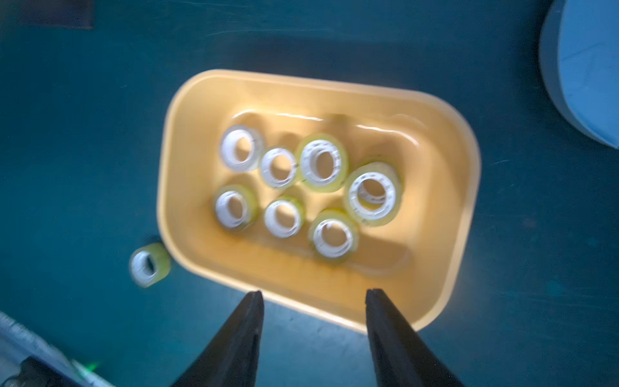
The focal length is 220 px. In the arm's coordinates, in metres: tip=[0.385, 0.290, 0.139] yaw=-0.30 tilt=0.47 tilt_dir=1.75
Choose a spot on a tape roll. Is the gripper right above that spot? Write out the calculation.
Tape roll: pixel (149, 261)
Where the gripper would land: (338, 236)
Gap right in the picture ≈ -0.232 m
Gap up in the picture ≈ -0.043 m
Picture right, in the arm's axes = (cos(yaw), sin(yaw)) = (cos(-0.30), sin(-0.30)) = (0.955, -0.296)
Picture up, in the arm's axes = (-sin(yaw), cos(yaw)) = (0.296, 0.955)
Move = gap right × picture right + gap up × picture up = -0.232 × (0.955, -0.296) + (-0.043) × (0.296, 0.955) = (-0.234, 0.028) m
Goal = tip + move = (0.385, 0.290) + (-0.234, 0.028) = (0.151, 0.318) m
Distance to move = √((-0.234)² + 0.028²) = 0.236 m
Lined up (within 0.02 m)? 0.236 ≥ 0.02, so no
